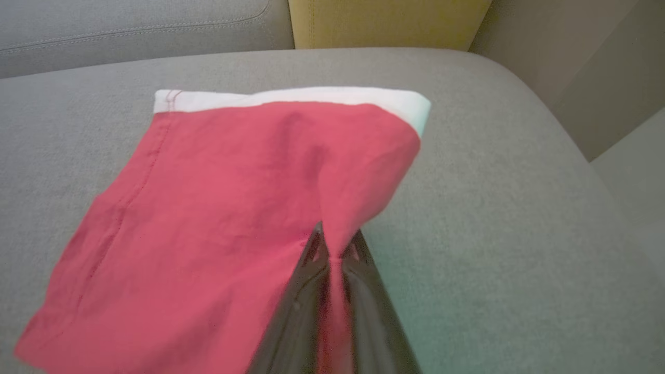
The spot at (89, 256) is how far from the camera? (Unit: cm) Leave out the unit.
15.3

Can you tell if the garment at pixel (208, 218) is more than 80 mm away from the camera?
yes

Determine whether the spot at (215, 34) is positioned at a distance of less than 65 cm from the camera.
yes

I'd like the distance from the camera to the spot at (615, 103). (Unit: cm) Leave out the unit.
35.5

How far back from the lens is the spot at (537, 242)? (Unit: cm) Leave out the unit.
19.8

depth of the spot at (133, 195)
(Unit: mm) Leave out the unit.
165

